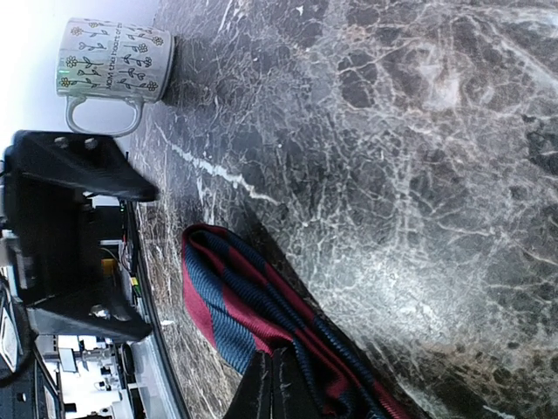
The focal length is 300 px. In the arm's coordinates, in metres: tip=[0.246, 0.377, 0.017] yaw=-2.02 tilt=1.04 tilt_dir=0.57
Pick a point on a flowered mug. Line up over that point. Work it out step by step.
Flowered mug: pixel (109, 60)
Going straight down, the gripper lands at: (299, 352)
Error right in the image ≈ -0.197 m
Error up in the image ≈ 0.199 m
Image right, in the arm's axes = (cos(yaw), sin(yaw)) = (cos(-2.02), sin(-2.02)) = (-0.434, -0.901)
Image up, in the arm's axes = (-sin(yaw), cos(yaw)) = (0.901, -0.434)
Move = error right * image right + error up * image up = -0.197 * (-0.434, -0.901) + 0.199 * (0.901, -0.434) = (0.265, 0.091) m
New position = tip + move = (0.246, 0.377) + (0.265, 0.091) = (0.511, 0.468) m
Length of the move = sqrt(0.265^2 + 0.091^2) = 0.280 m
Lined up before moving (within 0.02 m)? 0.280 >= 0.02, so no
